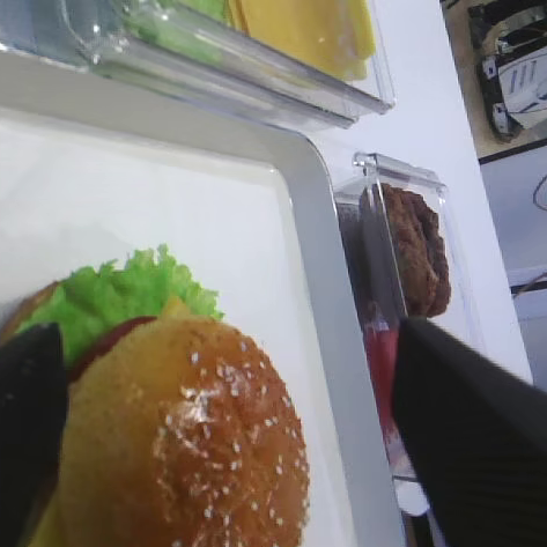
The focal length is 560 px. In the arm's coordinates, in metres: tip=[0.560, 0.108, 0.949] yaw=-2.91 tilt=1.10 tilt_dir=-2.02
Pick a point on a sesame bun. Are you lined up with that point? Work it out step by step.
Sesame bun: at (183, 450)
Where the gripper would land if it went straight down: (134, 395)
Gap right in the picture ~ 0.009 m
Gap up in the picture ~ -0.012 m
Picture right, in the arm's axes = (cos(yaw), sin(yaw)) = (cos(-2.91), sin(-2.91)) = (-0.973, -0.230)
Picture up, in the arm's axes = (-sin(yaw), cos(yaw)) = (0.230, -0.973)
Move = gap right * picture right + gap up * picture up = 0.009 * (-0.973, -0.230) + (-0.012) * (0.230, -0.973) = (-0.012, 0.010) m
Target = tip + move = (0.560, 0.108) + (-0.012, 0.010) = (0.548, 0.118) m
Length of the move = sqrt((-0.012)**2 + 0.010**2) = 0.016 m
Lined up (within 0.02 m)? 0.016 < 0.02, so yes
